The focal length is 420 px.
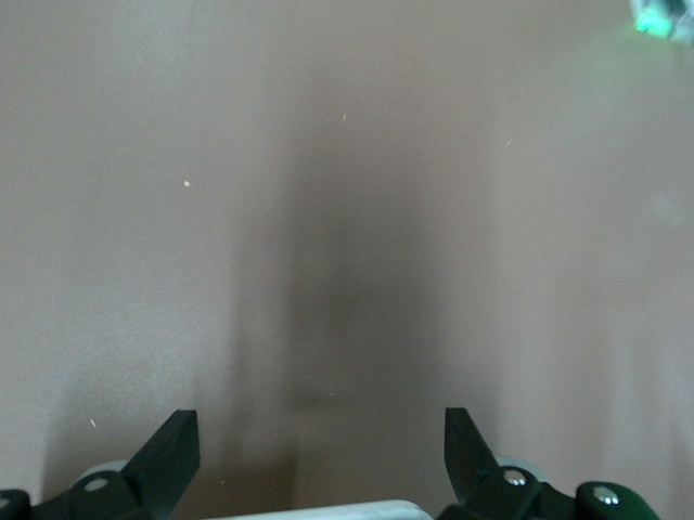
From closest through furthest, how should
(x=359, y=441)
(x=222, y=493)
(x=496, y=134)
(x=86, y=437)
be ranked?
1. (x=86, y=437)
2. (x=222, y=493)
3. (x=359, y=441)
4. (x=496, y=134)

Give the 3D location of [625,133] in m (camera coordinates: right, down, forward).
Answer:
(0.310, -0.148, 0.470)

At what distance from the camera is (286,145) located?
0.363m

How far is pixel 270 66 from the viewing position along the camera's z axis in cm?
36.6

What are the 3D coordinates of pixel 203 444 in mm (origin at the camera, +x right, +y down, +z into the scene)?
(-112, 138, 319)

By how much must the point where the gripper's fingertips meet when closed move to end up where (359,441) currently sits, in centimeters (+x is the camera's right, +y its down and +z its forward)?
(1.8, 8.6, 18.8)

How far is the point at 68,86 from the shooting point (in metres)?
0.321

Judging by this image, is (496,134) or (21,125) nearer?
(21,125)

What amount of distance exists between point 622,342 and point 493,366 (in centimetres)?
15.8

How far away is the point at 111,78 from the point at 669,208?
57.8 centimetres

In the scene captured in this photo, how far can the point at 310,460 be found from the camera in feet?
1.114

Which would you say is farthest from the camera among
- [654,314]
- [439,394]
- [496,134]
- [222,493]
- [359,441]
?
[654,314]

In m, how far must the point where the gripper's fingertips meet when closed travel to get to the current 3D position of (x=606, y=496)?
0.098

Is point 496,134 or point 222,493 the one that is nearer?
point 222,493

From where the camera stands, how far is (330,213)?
367mm

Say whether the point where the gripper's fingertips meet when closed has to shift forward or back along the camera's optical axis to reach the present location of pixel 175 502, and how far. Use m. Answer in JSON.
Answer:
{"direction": "back", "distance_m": 0.036}

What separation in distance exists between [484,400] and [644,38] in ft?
1.525

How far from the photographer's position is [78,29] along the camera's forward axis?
1.073ft

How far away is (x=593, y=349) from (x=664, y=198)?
0.660 feet

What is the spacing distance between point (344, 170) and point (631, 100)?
0.359 metres

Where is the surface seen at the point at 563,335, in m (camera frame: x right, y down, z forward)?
(0.213, 0.071, 0.417)

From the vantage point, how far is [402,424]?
0.364 meters

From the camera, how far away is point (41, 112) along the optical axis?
0.314 m

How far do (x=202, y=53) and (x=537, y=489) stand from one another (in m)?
0.381

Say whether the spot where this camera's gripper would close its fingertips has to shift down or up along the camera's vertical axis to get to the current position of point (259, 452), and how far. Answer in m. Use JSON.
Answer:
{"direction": "down", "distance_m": 0.086}

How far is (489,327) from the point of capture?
396 millimetres

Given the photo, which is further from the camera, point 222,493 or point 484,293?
point 484,293
